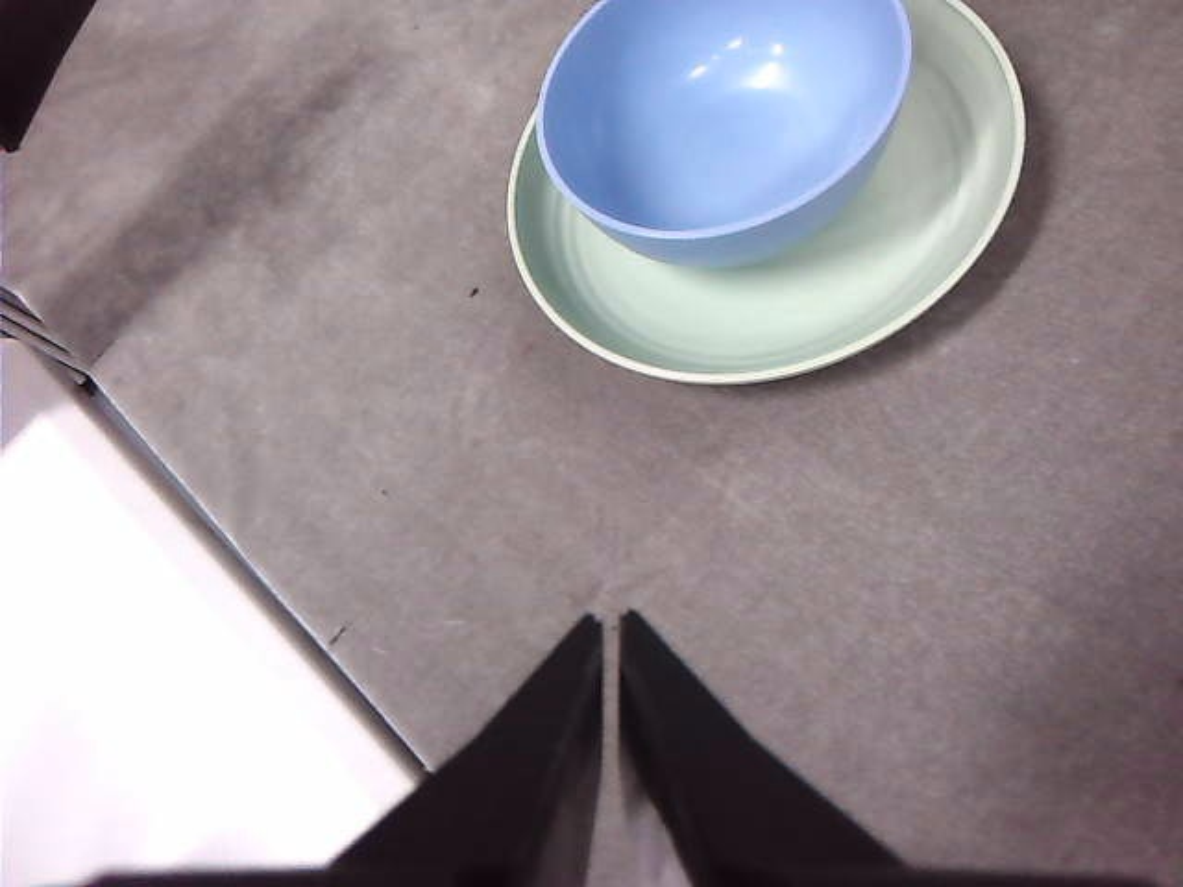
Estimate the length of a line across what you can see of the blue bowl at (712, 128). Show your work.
Physical span ≈ 12.7 cm
Edges: (538, 133), (886, 133)
Span in the image = 886 - 538 = 348 px
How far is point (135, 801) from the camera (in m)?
0.330
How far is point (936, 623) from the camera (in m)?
0.269
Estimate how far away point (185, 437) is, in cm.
39.6
